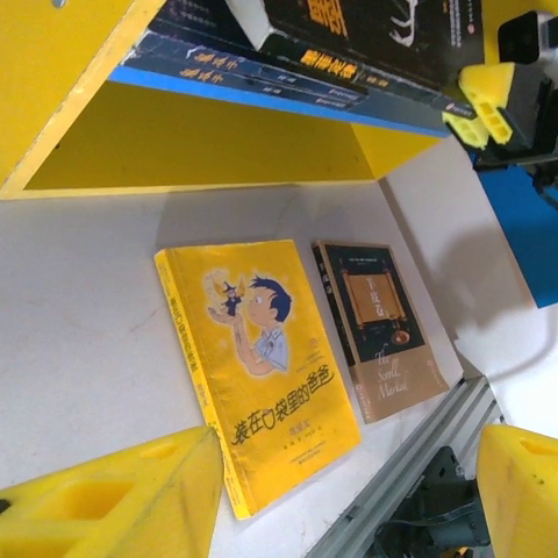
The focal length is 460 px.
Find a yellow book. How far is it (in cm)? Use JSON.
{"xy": [265, 377], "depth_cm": 38.1}
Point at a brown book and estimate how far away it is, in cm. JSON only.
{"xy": [390, 355], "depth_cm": 53.8}
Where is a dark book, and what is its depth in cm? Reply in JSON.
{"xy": [402, 47], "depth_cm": 28.9}
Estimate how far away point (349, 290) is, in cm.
53.0
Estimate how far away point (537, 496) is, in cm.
6.6
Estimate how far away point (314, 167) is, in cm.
57.4
